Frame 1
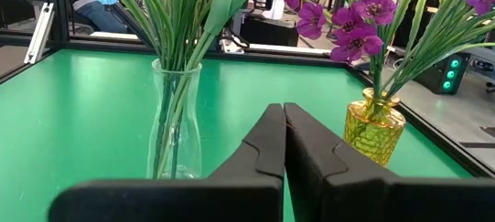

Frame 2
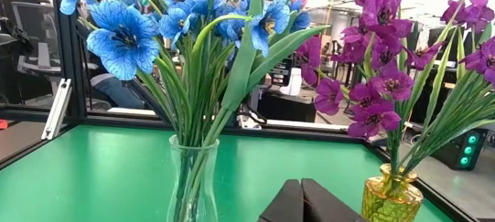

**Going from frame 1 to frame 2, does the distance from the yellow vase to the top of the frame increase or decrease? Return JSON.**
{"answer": "increase"}

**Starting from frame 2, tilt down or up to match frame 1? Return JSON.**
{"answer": "down"}

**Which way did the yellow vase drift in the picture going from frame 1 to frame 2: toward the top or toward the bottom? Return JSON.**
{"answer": "toward the bottom"}

